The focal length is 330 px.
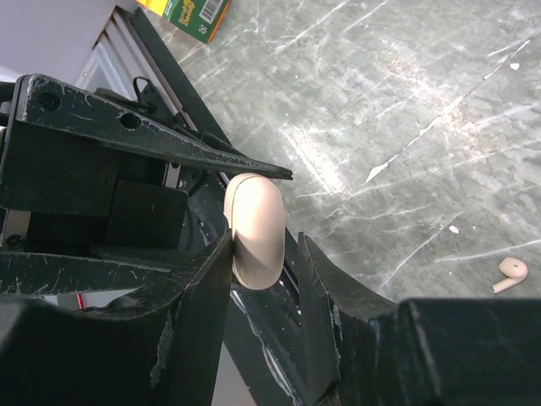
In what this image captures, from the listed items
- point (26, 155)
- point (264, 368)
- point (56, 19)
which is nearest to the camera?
point (26, 155)

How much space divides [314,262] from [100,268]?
110mm

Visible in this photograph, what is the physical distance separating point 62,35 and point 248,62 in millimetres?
396

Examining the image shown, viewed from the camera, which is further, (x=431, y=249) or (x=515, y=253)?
(x=431, y=249)

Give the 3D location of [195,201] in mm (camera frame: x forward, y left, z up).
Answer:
(454, 110, -1)

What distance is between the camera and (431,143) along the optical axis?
30.1 cm

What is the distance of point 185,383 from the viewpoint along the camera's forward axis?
7.8 centimetres

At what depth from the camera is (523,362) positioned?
0.030 meters

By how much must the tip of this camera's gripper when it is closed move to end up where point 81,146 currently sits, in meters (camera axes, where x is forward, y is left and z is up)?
(0.016, 0.092, 0.046)

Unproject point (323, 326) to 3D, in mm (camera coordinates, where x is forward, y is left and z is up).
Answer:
(73, -10, -28)

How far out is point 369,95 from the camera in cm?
33.5

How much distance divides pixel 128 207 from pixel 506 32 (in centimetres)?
32.4

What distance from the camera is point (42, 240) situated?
170 millimetres

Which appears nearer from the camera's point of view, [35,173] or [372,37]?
[35,173]

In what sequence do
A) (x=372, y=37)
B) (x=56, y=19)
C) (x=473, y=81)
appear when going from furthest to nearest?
(x=56, y=19) > (x=372, y=37) > (x=473, y=81)

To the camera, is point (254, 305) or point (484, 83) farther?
point (254, 305)

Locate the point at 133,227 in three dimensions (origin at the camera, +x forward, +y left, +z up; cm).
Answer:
(19.4, 8.4, -1.5)

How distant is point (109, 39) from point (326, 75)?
46.3 cm

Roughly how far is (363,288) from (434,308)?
0.057 metres

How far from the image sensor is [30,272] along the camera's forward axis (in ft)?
0.478

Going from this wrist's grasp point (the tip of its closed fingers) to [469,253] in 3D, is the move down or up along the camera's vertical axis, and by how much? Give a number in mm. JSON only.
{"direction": "down", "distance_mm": 26}

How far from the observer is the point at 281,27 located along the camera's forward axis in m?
0.400

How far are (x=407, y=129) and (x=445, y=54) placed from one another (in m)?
0.073

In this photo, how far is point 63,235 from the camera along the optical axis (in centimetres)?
17.6

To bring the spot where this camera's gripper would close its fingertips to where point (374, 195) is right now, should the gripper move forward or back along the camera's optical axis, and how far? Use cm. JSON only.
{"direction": "forward", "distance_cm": 17.8}

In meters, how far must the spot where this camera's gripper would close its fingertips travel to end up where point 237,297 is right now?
0.277

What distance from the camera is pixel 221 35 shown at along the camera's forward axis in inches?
17.83
